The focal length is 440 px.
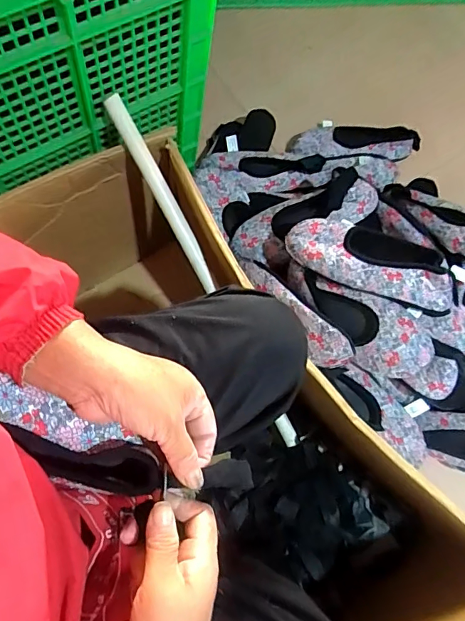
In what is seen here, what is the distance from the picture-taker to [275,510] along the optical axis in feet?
2.275

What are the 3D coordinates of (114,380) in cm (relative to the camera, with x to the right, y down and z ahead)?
(-8.1, 4.8, 28.9)

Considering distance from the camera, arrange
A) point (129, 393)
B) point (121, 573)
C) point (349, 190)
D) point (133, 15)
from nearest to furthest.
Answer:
point (129, 393) → point (121, 573) → point (133, 15) → point (349, 190)

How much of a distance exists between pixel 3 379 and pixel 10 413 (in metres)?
0.026

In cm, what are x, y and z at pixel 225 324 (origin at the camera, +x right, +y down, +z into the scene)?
(-0.9, 1.4, 41.2)

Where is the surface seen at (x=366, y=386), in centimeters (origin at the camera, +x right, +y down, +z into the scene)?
(20.8, 12.4, 73.7)

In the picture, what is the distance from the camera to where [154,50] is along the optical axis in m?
0.599

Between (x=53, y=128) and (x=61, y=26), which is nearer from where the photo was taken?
(x=61, y=26)

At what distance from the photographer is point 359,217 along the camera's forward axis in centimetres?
81.6

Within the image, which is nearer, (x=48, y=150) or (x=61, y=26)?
(x=61, y=26)

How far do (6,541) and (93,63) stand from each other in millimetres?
552

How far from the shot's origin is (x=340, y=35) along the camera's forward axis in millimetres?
1239

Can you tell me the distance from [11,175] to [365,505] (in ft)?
2.377

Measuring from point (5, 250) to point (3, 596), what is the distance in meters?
0.228

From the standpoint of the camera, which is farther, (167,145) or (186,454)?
(167,145)

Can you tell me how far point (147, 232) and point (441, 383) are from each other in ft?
1.815

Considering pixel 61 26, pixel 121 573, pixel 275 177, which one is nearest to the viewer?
pixel 121 573

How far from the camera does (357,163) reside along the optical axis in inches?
36.93

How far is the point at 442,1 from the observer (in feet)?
4.127

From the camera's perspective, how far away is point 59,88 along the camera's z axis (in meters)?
0.552

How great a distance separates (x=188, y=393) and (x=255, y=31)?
1161mm

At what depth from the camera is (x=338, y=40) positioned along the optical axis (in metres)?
1.241

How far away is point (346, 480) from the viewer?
0.715m
